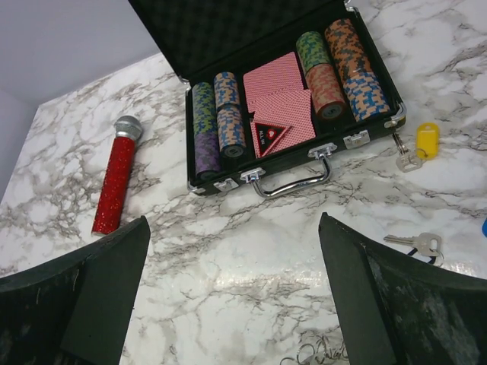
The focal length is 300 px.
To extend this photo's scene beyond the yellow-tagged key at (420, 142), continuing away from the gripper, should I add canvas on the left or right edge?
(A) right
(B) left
A
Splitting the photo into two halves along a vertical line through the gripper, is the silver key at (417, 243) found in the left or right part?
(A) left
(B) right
B
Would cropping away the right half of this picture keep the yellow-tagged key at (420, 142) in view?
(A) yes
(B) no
B
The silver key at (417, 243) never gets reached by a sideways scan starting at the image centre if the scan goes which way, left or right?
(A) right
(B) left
B
